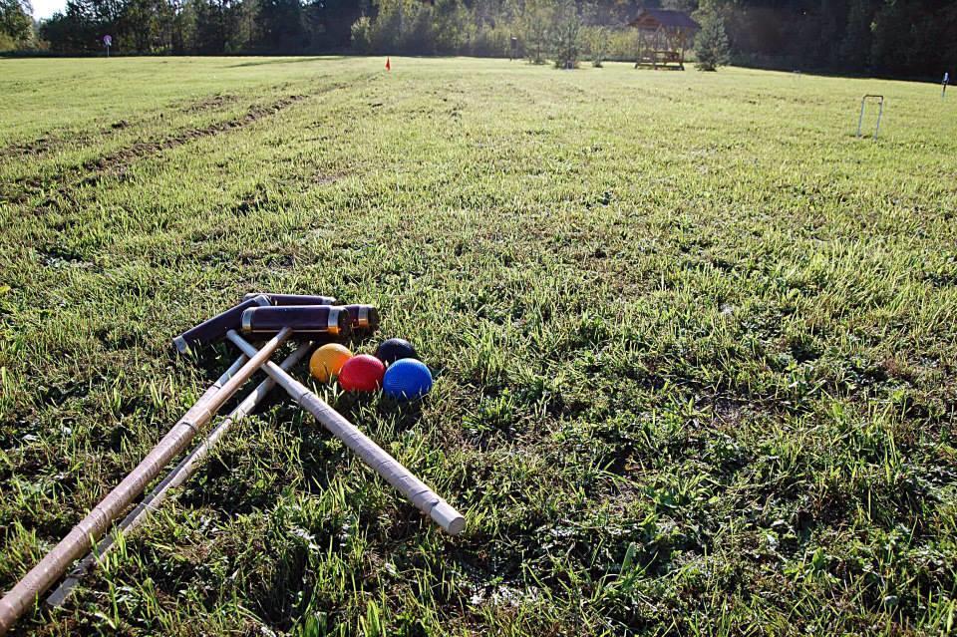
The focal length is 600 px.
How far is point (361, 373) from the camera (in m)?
2.721
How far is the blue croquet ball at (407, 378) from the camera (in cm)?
268.9
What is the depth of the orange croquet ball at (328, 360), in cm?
284.2
